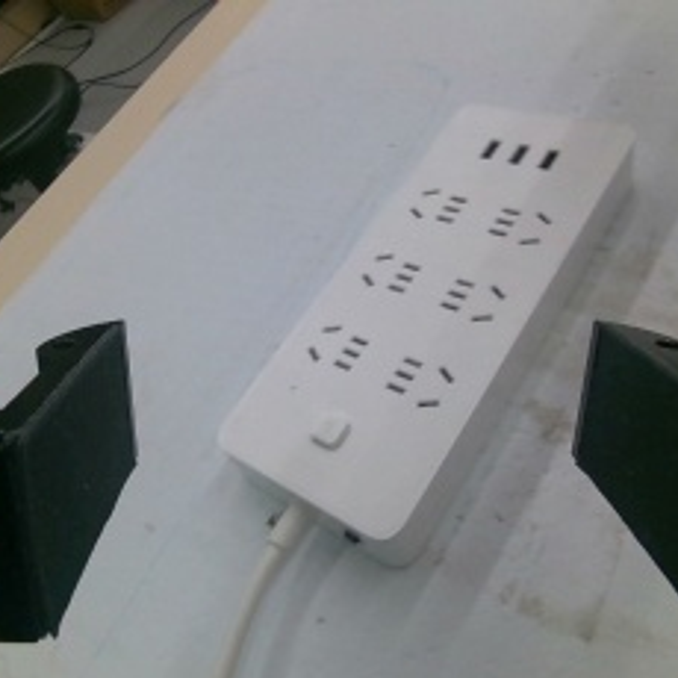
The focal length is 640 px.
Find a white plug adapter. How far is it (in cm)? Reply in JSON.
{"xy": [361, 423], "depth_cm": 24.0}
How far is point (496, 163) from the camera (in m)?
0.294
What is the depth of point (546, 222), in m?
0.265
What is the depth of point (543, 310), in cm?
25.3
